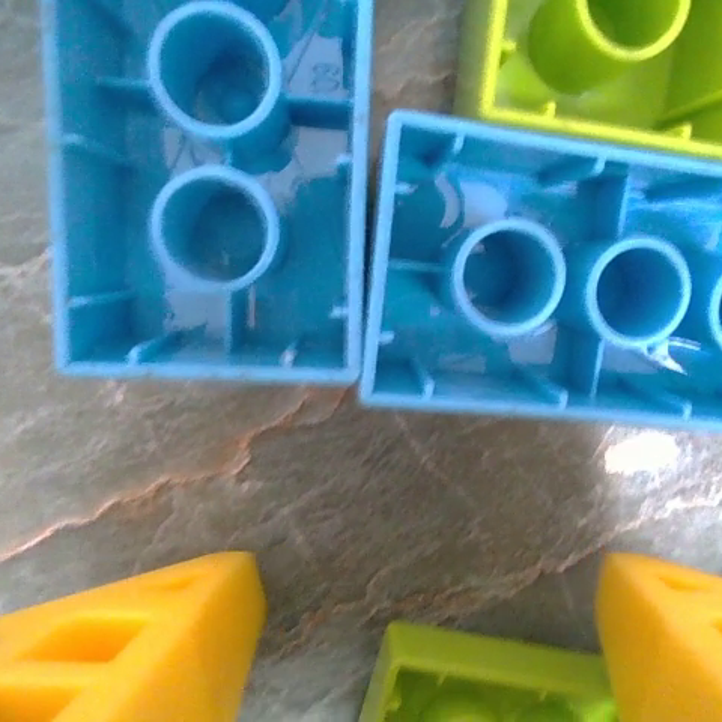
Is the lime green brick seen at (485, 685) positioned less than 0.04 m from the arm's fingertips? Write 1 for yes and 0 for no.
1

